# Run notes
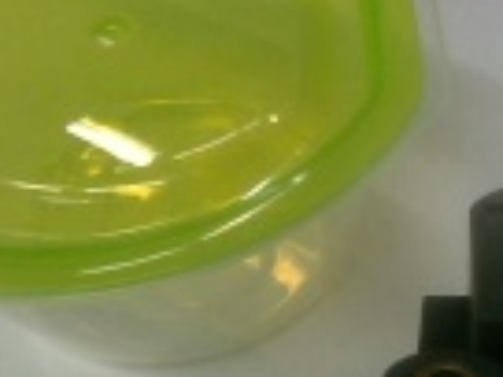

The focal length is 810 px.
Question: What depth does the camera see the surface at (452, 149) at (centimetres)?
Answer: 19.0 centimetres.

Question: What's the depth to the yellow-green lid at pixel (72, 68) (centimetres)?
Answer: 14.7 centimetres.

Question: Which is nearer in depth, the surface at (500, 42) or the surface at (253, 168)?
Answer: The surface at (253, 168).

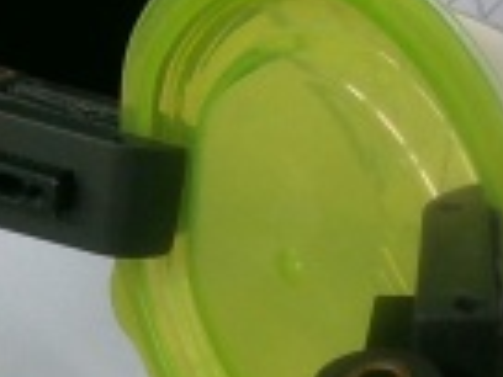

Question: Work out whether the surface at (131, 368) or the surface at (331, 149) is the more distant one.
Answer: The surface at (131, 368).

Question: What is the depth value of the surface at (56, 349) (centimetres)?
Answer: 47.2 centimetres.

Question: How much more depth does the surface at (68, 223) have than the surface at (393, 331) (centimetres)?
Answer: 8.1 centimetres.

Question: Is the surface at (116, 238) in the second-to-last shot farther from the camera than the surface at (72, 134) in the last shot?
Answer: No.

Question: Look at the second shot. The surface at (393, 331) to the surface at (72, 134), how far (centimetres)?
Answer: 9.3 centimetres.

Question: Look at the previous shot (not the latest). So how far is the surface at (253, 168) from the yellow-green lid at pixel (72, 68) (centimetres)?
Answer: 4.0 centimetres.

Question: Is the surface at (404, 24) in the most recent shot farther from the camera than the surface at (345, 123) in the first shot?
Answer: No.

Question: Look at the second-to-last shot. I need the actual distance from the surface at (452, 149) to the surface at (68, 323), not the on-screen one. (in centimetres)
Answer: 9.3 centimetres.

